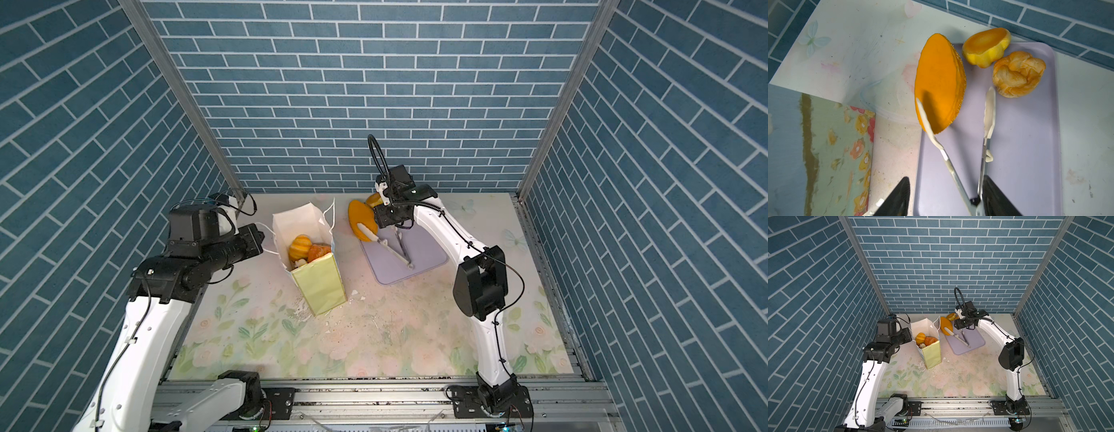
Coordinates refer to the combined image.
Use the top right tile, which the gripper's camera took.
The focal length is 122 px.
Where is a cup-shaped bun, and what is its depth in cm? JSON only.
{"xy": [986, 46], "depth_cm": 22.2}
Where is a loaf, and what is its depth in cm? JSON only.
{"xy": [936, 78], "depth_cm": 22.3}
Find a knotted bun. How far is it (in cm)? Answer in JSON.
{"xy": [1019, 72], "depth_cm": 22.1}
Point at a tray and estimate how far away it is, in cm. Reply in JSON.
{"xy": [1021, 150], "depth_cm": 24.4}
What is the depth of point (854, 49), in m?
0.332
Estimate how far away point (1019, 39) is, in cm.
28.9
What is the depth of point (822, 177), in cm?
16.4
